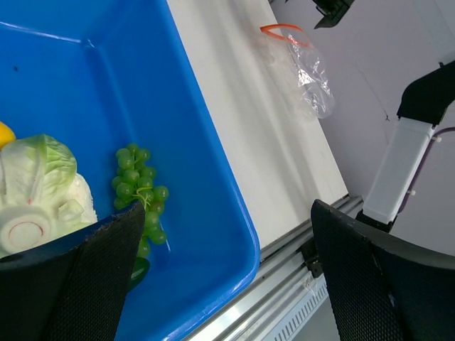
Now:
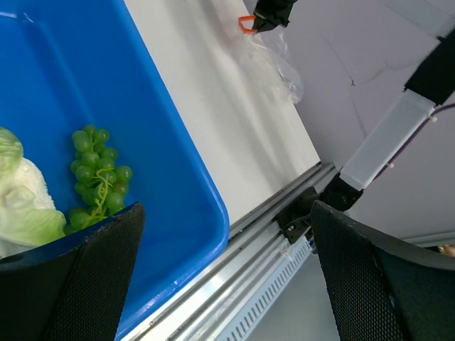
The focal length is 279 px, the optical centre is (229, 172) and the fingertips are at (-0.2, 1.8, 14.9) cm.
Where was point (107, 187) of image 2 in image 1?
[145, 205]
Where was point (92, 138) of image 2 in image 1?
[134, 156]
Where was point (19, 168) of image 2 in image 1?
[72, 183]
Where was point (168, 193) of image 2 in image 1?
[202, 217]
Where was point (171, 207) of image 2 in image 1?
[203, 231]
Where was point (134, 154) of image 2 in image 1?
[172, 175]
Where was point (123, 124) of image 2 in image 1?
[164, 146]
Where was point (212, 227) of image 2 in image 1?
[242, 255]
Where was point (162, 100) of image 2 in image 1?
[204, 123]
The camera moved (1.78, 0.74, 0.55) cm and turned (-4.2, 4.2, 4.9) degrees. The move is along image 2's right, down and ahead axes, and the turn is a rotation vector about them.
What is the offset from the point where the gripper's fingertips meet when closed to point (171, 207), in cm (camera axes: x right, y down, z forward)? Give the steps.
Same point in image 1: (203, 231)
Lens distortion: small
Corrected for the turn = (203, 231) rotated by (4.2, -4.2, -4.9) degrees = (187, 213)
Parallax in x = 187 - 171 = 16 px
Pixels from centre = 187 - 229 = -42 px
Depth = (focal length * move right - pixels from centre * move ahead) / parallax = (279 * 1.78 - (-42) * 0.55) / 16 = (496.62 - (-23.1)) / 16 = 519.72 / 16 = 32.5 cm
Right of the camera = (x - centre x) * depth / focal length = (171 - 229) * 32.5 / 279 = -6.8 cm
Down from the camera = (y - centre y) * depth / focal length = (207 - 172) * 32.5 / 279 = 4.1 cm
Offset = (right, down, depth) - fingertips = (-6.8, 4.1, 32.5) - (-0.2, 1.8, 14.9) = (-6.6, 2.3, 17.6) cm
Between the fingers? no
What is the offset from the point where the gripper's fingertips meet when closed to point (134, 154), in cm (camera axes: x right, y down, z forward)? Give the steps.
Same point in image 1: (172, 175)
Lens distortion: small
Corrected for the turn = (172, 175) rotated by (4.2, -4.2, -4.9) degrees = (150, 160)
Parallax in x = 150 - 134 = 16 px
Pixels from centre = 150 - 229 = -79 px
Depth = (focal length * move right - pixels from centre * move ahead) / parallax = (279 * 1.78 - (-79) * 0.55) / 16 = (496.62 - (-43.45)) / 16 = 540.07 / 16 = 33.8 cm
Right of the camera = (x - centre x) * depth / focal length = (134 - 229) * 33.8 / 279 = -11.5 cm
Down from the camera = (y - centre y) * depth / focal length = (154 - 172) * 33.8 / 279 = -2.2 cm
Offset = (right, down, depth) - fingertips = (-11.5, -2.2, 33.8) - (-0.2, 1.8, 14.9) = (-11.3, -4.0, 18.9) cm
Between the fingers? no
